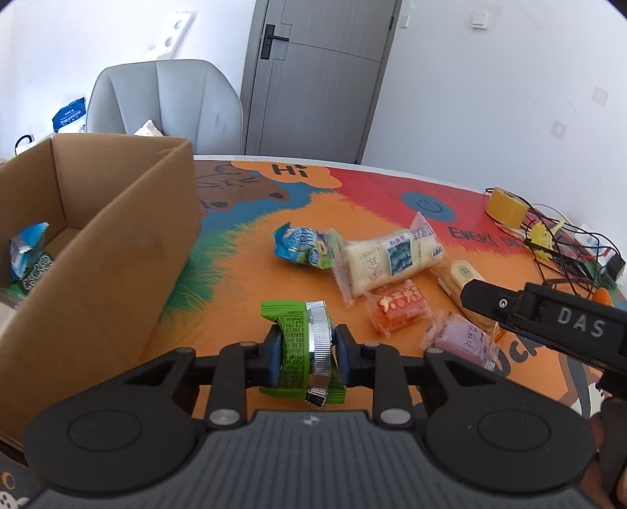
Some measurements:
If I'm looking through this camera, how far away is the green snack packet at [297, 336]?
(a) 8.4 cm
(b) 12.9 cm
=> (b) 12.9 cm
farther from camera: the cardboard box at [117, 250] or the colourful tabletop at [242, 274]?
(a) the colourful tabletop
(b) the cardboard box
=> (a) the colourful tabletop
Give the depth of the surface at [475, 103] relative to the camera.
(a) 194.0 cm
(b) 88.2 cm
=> (b) 88.2 cm
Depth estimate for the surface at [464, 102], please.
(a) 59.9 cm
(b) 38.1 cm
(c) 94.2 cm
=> (c) 94.2 cm
